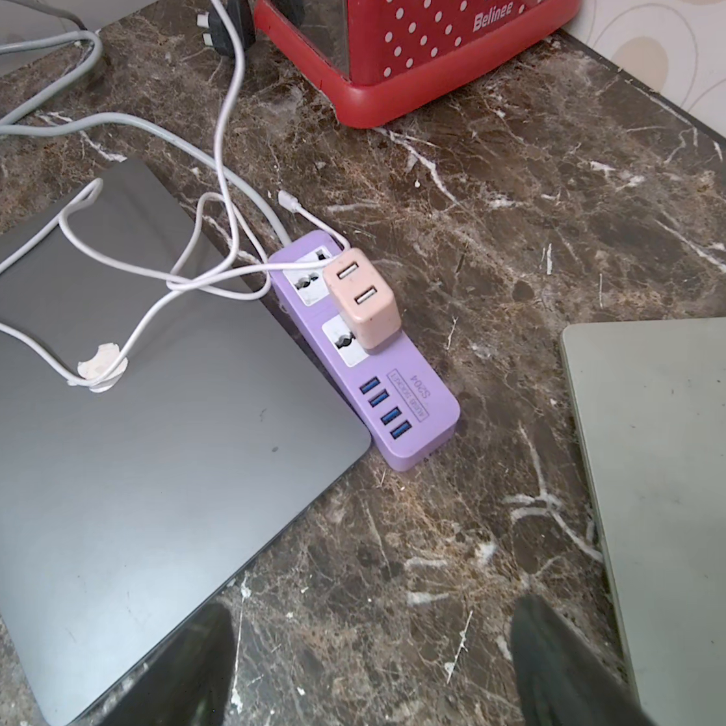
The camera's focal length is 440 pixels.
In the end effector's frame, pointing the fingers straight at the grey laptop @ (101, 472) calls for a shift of 16.4cm left and 7.9cm down.
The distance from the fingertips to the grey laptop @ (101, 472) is 23.3cm.
